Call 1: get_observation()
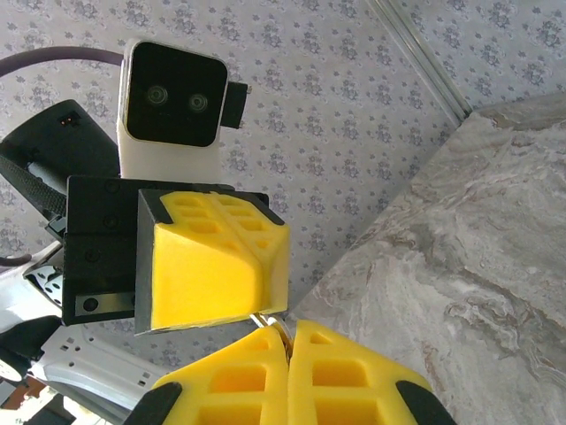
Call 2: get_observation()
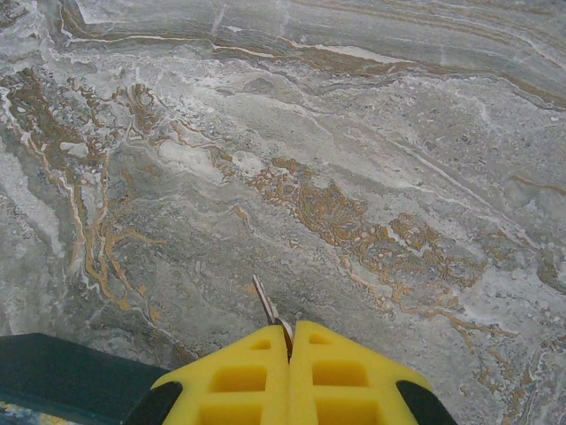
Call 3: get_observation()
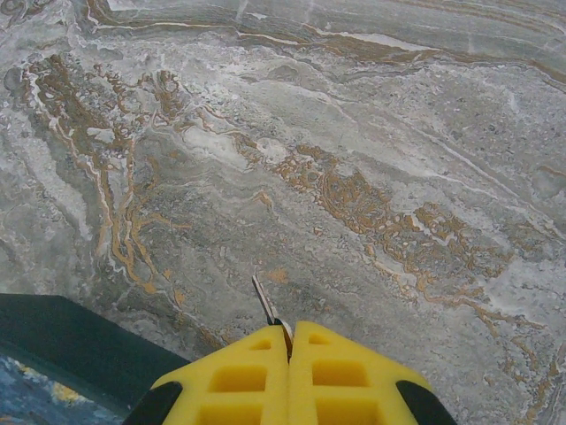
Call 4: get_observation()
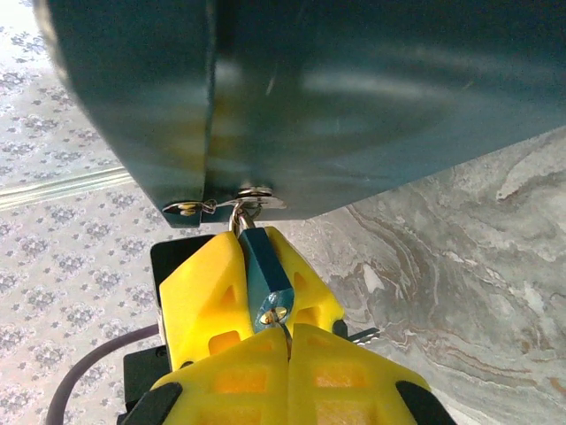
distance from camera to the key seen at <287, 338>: 8.4 cm.
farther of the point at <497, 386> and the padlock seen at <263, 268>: The point at <497, 386>.
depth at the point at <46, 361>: 67.4 cm.
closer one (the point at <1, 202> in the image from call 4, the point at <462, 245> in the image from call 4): The point at <462, 245> in the image from call 4.
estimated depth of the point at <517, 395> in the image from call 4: 12.3 cm.
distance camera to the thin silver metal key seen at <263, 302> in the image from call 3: 16.0 cm.
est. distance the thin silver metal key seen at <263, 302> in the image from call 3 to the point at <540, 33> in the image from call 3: 22.0 cm.
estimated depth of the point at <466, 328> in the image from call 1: 40.7 cm.
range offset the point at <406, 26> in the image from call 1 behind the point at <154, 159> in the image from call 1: 60.1 cm.
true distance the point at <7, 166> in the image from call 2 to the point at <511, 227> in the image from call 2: 26.5 cm.
